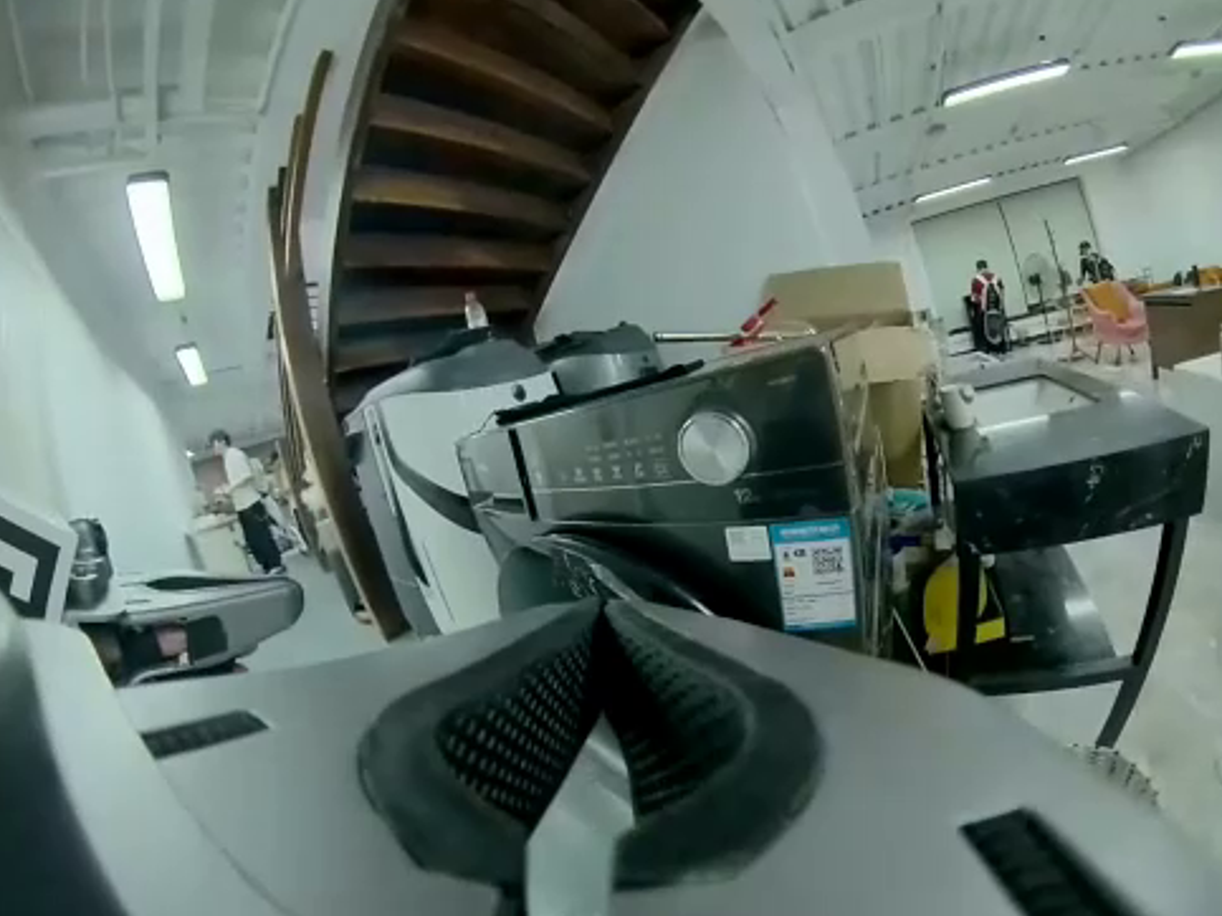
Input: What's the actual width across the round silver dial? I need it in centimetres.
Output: 7.0 cm, roughly.
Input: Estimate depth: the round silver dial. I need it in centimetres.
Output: Close to 33.9 cm.
